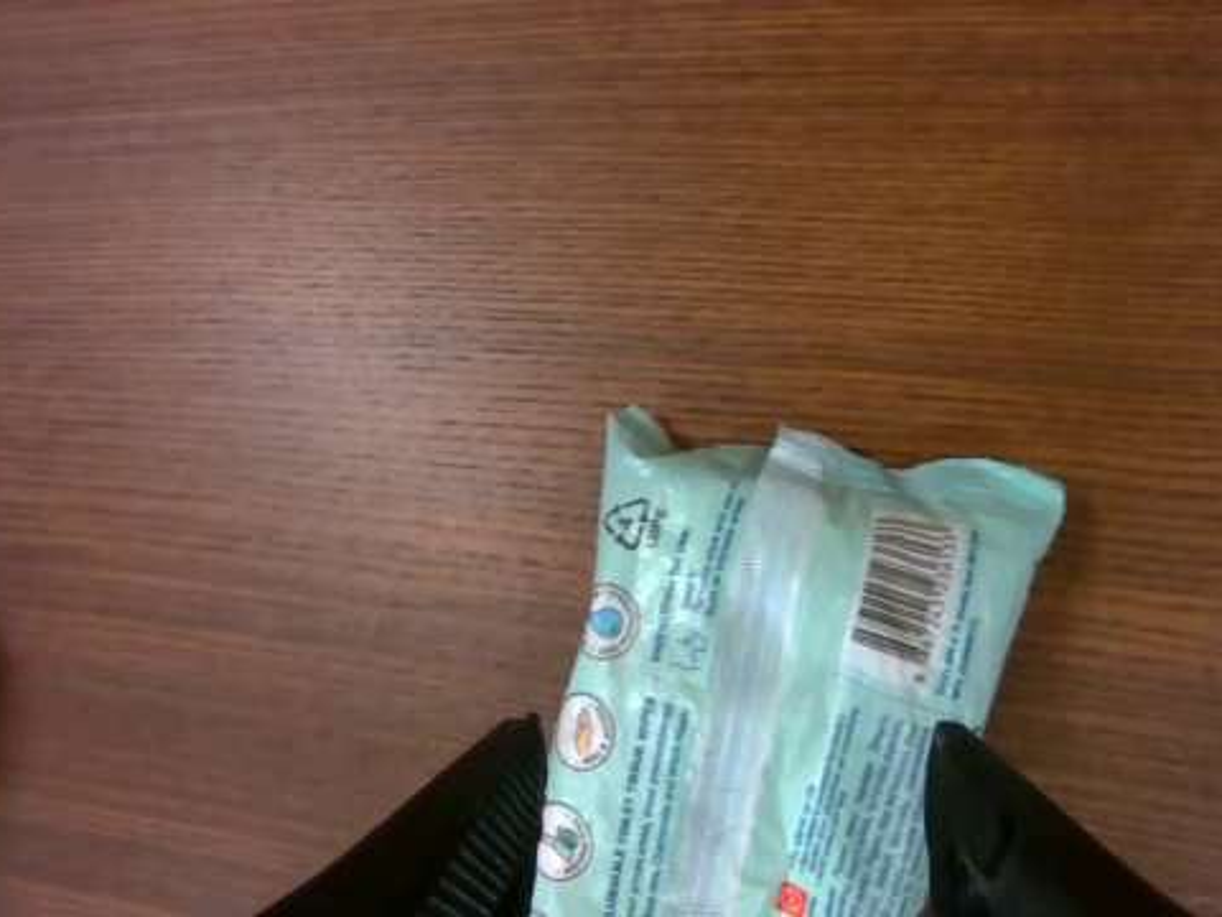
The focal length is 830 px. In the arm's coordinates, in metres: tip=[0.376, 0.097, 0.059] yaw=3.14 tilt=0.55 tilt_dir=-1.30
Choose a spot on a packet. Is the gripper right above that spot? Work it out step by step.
Packet: pixel (805, 607)
Where the gripper would land: (772, 696)
Error right in the picture ≈ 0.006 m
Error up in the picture ≈ 0.014 m
Picture right, in the arm's axes = (cos(yaw), sin(yaw)) = (cos(3.14), sin(3.14)) = (-1.000, 0.002)
Picture up, in the arm's axes = (-sin(yaw), cos(yaw)) = (-0.002, -1.000)
Move = error right × picture right + error up × picture up = 0.006 × (-1.000, 0.002) + 0.014 × (-0.002, -1.000) = (-0.006, -0.014) m
New position = tip + move = (0.376, 0.097) + (-0.006, -0.014) = (0.370, 0.083) m
Length of the move = √((-0.006)² + (-0.014)²) = 0.015 m
Lined up (within 0.02 m)? 0.015 < 0.02, so yes
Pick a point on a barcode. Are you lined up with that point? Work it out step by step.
Barcode: pixel (907, 569)
Where the gripper would land: (772, 696)
Error right in the picture ≈ 0.022 m
Error up in the picture ≈ 0.020 m
Picture right, in the arm's axes = (cos(yaw), sin(yaw)) = (cos(3.14), sin(3.14)) = (-1.000, 0.002)
Picture up, in the arm's axes = (-sin(yaw), cos(yaw)) = (-0.002, -1.000)
Move = error right × picture right + error up × picture up = 0.022 × (-1.000, 0.002) + 0.020 × (-0.002, -1.000) = (-0.022, -0.020) m
New position = tip + move = (0.376, 0.097) + (-0.022, -0.020) = (0.354, 0.077) m
Length of the move = √((-0.022)² + (-0.020)²) = 0.030 m
Lined up (within 0.02 m)? 0.030 ≥ 0.02, so no
